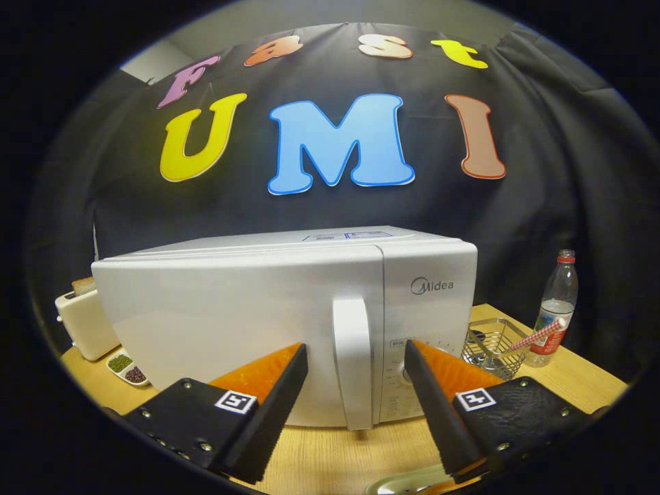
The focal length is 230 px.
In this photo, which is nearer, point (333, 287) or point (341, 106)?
point (333, 287)

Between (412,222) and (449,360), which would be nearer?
(449,360)

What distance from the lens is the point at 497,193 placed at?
42.5 centimetres

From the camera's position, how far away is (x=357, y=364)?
110 mm

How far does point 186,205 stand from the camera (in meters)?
0.52

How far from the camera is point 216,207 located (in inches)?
20.14

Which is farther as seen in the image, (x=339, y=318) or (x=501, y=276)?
(x=501, y=276)

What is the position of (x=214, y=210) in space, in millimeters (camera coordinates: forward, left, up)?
(513, 296, 108)

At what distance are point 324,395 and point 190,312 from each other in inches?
5.11

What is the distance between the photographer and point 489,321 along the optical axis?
0.25 meters

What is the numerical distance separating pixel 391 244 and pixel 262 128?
535 mm

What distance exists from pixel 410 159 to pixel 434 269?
0.42 m

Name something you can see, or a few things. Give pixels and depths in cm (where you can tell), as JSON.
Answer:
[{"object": "wooden table", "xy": [350, 454]}, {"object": "striped straw", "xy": [536, 337], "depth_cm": 15.2}, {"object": "plastic bottle", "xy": [555, 310]}, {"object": "white toaster", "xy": [82, 323]}, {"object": "white microwave", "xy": [240, 310], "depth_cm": 13.6}, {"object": "wire basket", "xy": [495, 344]}]

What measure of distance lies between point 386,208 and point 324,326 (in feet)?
1.28

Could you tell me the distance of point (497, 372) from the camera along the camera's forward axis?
0.19 m

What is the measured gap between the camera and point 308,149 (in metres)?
0.48

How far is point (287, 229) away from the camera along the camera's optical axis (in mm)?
499

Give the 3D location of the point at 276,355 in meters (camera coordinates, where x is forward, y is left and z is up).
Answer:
(0.121, 0.035, -0.074)
